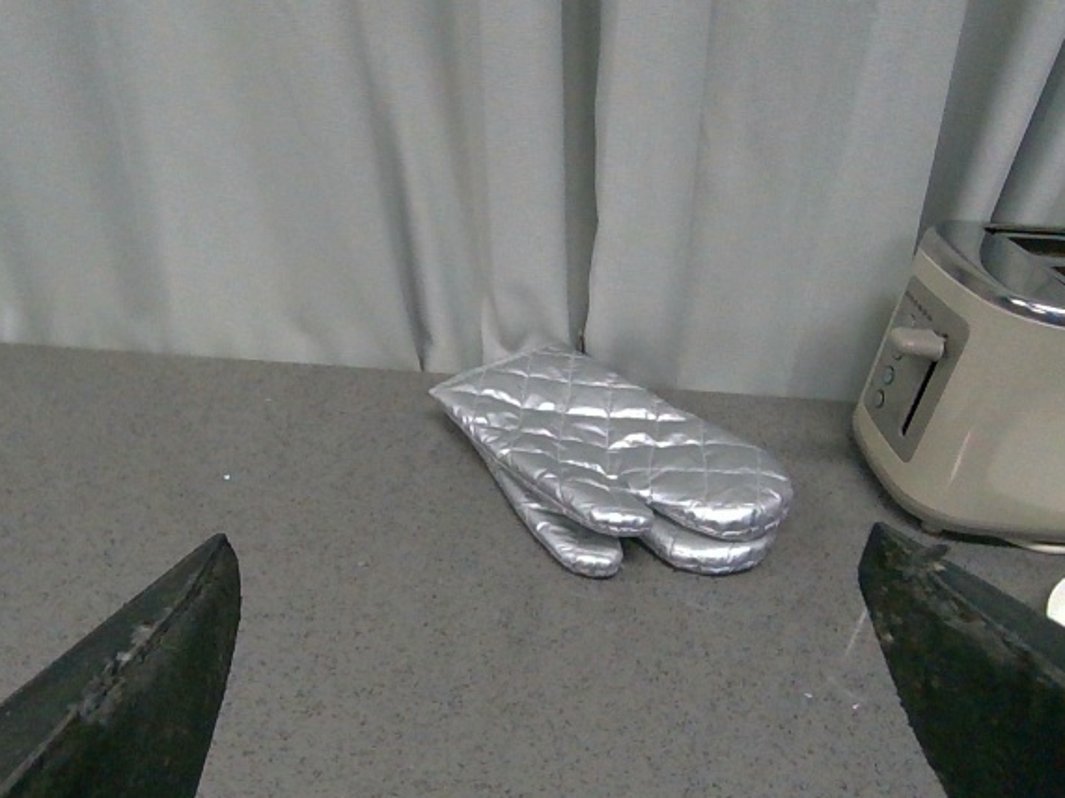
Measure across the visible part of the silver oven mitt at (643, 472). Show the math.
Physical span ≈ 27.0 cm
Opposite edges: (461, 374), (762, 536)
Span in pixels = √((762 − 461)² + (536 − 374)²) = 342 px
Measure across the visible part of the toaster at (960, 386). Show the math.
Physical span ≈ 22.5 cm
Opposite edges: (960, 222), (960, 530)
Span in pixels = 530 − 222 = 308 px
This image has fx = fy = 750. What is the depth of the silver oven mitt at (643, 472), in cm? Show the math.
Depth = focal length × physical span / span in pixels = 750 × 27.0 / 342 = 59.2 cm
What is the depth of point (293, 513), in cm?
53.8
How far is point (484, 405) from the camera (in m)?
0.59
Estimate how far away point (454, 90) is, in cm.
58.0
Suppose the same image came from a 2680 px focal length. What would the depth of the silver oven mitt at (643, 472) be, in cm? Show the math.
Depth = focal length × physical span / span in pixels = 2680 × 27.0 / 342 = 211.6 cm
